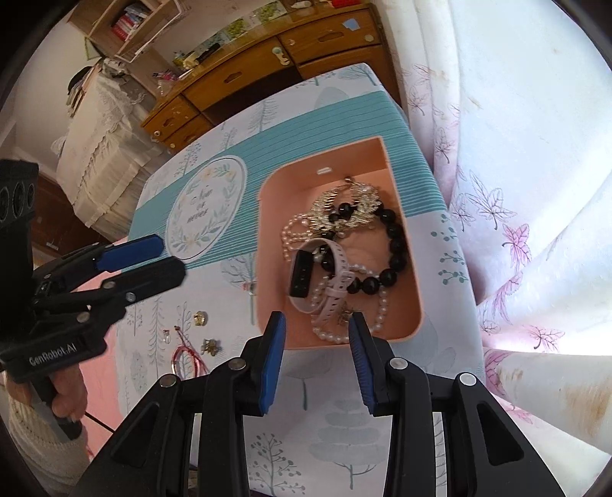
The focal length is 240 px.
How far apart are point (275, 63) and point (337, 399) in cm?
101.6

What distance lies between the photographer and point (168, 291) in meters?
0.327

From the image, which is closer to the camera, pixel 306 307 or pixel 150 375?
pixel 306 307

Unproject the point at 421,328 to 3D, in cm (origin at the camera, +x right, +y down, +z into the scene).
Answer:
(8.8, 5.5, 17.7)

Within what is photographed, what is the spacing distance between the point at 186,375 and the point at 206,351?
0.202 ft

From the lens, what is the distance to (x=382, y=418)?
163 millimetres

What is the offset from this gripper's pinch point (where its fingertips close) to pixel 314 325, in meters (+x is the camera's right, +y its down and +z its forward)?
(-0.002, 0.016, 0.062)

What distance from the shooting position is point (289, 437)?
0.186 m

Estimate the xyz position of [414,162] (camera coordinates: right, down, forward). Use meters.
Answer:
(0.108, -0.111, 0.226)

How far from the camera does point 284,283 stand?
0.234 meters

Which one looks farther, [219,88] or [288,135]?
[219,88]

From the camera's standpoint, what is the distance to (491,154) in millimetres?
212

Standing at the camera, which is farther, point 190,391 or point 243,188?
point 243,188

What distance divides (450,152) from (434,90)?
16.1cm

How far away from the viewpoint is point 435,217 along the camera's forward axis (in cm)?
19.9

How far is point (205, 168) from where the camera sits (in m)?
0.394

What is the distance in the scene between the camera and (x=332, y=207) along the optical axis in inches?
9.29

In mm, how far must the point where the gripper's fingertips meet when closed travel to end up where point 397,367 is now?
61

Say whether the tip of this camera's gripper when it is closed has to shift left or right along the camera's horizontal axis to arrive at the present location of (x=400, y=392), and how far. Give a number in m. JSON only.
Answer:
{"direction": "right", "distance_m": 0.027}

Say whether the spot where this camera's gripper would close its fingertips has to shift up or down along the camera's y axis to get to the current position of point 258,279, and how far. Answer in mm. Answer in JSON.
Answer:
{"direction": "up", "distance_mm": 22}

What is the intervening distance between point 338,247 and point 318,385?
0.415ft

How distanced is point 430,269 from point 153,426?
211mm

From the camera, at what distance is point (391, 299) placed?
18.9 cm

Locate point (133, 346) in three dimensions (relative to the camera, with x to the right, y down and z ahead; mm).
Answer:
(-363, 167, 339)

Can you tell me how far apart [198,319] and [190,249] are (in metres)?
0.119

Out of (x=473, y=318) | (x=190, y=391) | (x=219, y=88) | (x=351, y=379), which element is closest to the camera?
(x=190, y=391)

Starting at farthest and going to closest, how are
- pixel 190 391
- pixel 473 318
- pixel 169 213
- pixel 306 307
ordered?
pixel 169 213
pixel 306 307
pixel 473 318
pixel 190 391
